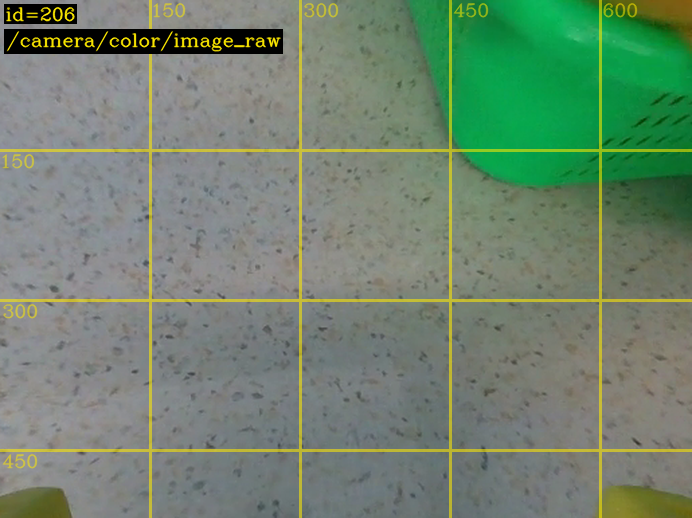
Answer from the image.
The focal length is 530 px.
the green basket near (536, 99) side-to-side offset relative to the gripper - 0.068 meters right
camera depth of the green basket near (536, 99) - 0.172 meters
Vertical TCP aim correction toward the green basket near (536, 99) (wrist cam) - up
